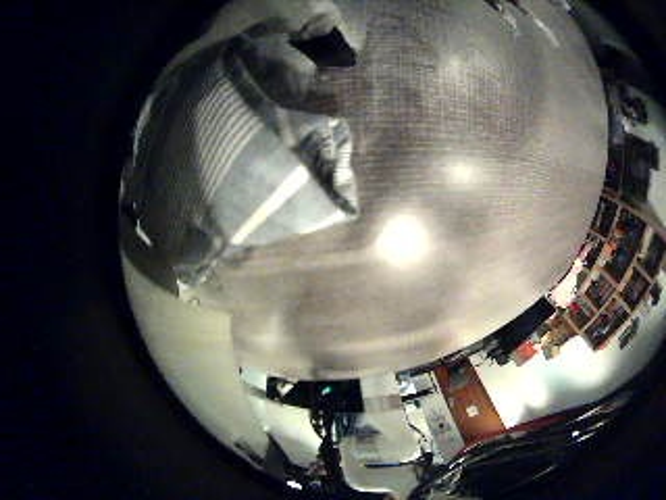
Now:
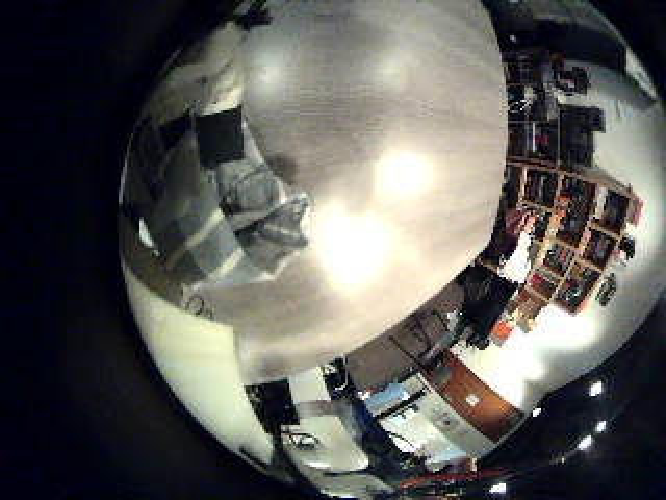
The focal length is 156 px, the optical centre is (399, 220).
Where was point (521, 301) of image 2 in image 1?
[554, 326]
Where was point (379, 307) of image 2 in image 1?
[497, 320]
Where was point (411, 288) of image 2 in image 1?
[520, 306]
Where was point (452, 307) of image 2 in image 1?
hidden
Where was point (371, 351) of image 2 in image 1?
hidden
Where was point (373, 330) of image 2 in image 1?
[478, 338]
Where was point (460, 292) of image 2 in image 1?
hidden
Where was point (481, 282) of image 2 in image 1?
hidden
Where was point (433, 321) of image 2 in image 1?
hidden
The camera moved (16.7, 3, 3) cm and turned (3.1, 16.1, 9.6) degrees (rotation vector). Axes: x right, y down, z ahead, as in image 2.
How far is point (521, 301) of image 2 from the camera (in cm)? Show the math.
Match in image 1: (554, 326)
Lens distortion: too large to triangulate
Depth by eye ~ 163.1 cm
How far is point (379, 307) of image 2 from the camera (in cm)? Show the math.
Match in image 1: (497, 320)
Lens distortion: too large to triangulate
Depth by eye ~ 22.0 cm
